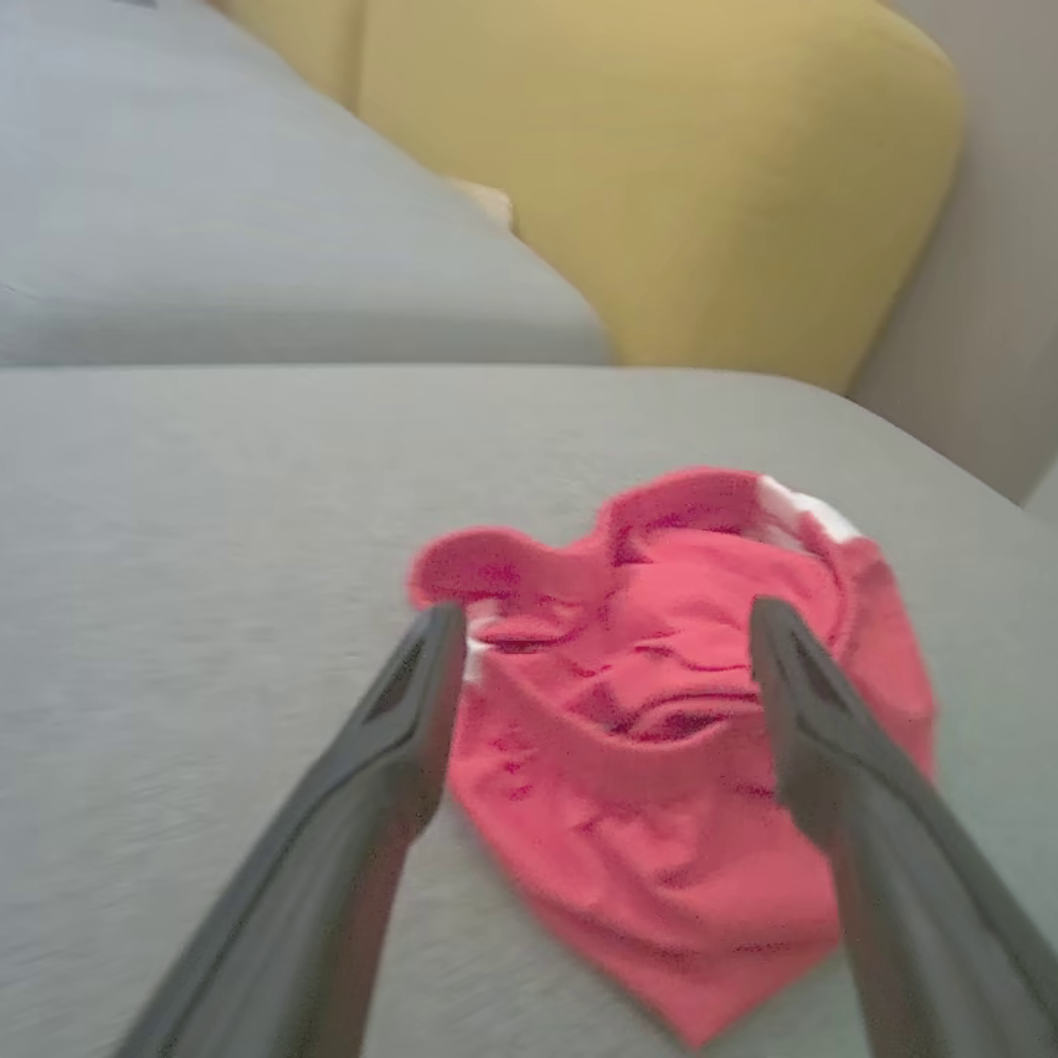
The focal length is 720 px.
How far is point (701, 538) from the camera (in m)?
0.25
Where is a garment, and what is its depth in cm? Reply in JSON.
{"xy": [612, 754], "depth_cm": 18.8}
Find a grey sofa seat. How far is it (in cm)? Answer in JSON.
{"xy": [37, 614], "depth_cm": 21.7}
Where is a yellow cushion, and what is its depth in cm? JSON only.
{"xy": [716, 137], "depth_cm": 69.0}
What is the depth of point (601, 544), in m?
0.23
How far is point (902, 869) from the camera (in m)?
0.06
